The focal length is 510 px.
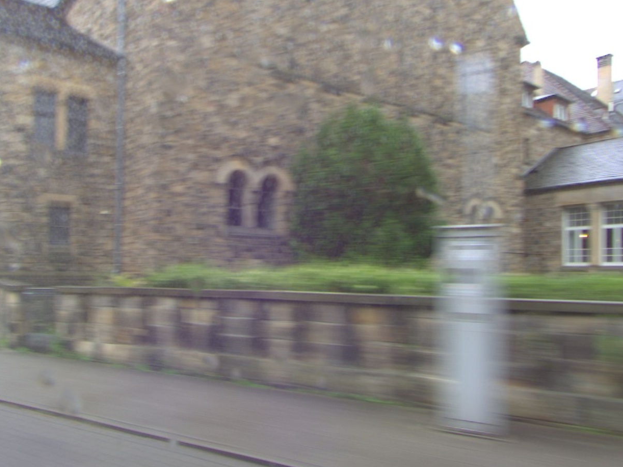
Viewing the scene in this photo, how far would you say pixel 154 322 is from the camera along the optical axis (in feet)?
22.4

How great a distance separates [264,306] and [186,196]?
21.4 ft

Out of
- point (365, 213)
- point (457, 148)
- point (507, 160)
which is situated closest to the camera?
point (365, 213)

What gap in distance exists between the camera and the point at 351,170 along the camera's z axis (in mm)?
12468

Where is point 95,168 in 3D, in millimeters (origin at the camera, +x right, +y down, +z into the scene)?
(-5711, -1685, 13009)

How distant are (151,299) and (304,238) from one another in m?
7.90

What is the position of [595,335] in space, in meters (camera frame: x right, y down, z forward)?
(2.44, 0.86, 4.72)

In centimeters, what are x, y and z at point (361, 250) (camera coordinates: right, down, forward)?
(118, 40, 1261)

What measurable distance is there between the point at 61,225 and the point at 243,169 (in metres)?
5.61

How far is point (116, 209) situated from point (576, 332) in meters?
11.5

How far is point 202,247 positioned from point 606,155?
21038mm

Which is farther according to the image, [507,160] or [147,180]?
[507,160]

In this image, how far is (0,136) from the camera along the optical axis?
37.9 feet

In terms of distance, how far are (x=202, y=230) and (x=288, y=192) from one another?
113 inches

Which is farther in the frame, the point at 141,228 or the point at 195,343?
the point at 141,228

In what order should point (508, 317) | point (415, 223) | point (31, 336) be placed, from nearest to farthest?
point (508, 317)
point (31, 336)
point (415, 223)

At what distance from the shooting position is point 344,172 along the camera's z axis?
41.2 feet

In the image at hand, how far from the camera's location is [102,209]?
13.1 meters

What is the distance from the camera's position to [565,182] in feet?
78.9

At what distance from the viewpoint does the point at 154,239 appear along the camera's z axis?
38.2 ft

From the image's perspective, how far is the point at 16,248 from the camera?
38.0ft

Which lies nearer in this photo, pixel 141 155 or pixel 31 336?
pixel 31 336

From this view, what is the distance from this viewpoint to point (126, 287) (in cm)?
703
